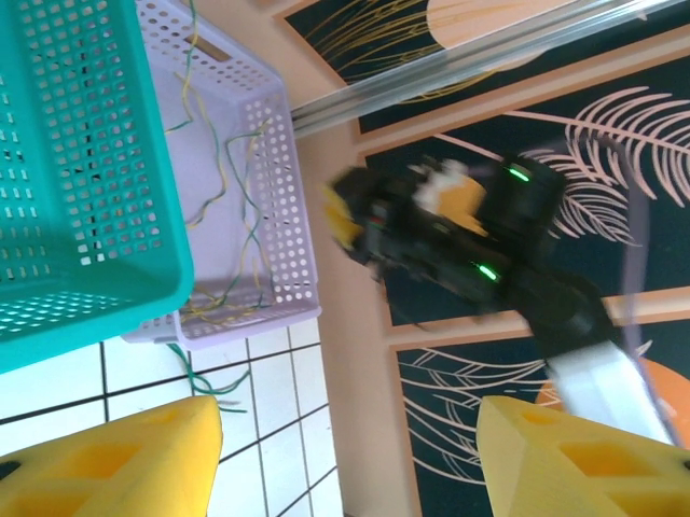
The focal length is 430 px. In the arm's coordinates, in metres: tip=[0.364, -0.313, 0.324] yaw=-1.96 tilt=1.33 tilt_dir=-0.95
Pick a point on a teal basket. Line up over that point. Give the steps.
Teal basket: at (65, 292)
Spot straight below the gripper: left of the image
Offset right in the image ~ 0.090 m
Offset up in the image ~ 0.121 m
Image right, in the arm's axes = (cos(yaw), sin(yaw)) = (cos(-1.96), sin(-1.96)) = (-0.379, -0.925)
Image up, in the arm's axes = (-sin(yaw), cos(yaw)) = (0.925, -0.379)
Move = offset right * image right + offset up * image up = 0.090 * (-0.379, -0.925) + 0.121 * (0.925, -0.379) = (0.078, -0.129) m
Goal = tip + move = (0.364, -0.313) + (0.078, -0.129) = (0.442, -0.442) m
Distance to move = sqrt(0.078**2 + (-0.129)**2) = 0.151 m
Lined up before moving (within 0.02 m)? 0.151 >= 0.02, so no
